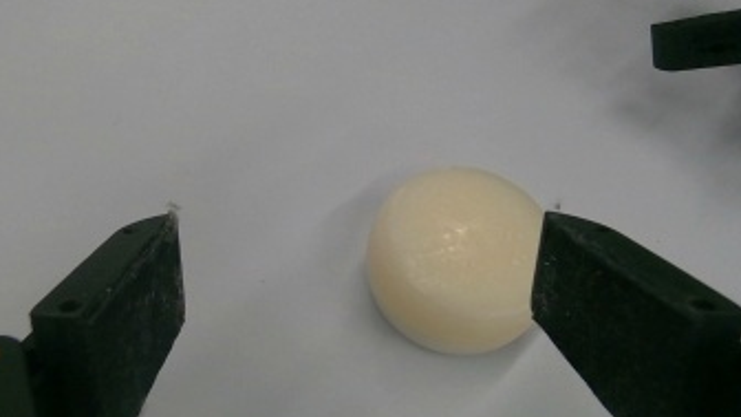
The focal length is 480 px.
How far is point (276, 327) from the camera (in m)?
0.177
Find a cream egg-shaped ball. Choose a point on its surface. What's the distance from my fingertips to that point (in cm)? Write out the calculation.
Where the fingertips would meet: at (349, 246), depth ~ 11.4 cm
Cream egg-shaped ball: at (453, 243), depth ~ 15.9 cm
Ahead = object depth - fingertip depth = 15.9 - 11.4 = 4.5 cm
Right of the fingertips ~ 3.8 cm
Down from the fingertips ~ 0.2 cm
Total distance = sqrt(ahead**2 + right**2 + down**2) = sqrt(4.5**2 + 3.8**2 + 0.2**2) = 5.9 cm
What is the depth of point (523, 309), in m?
0.152
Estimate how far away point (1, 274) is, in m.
0.185
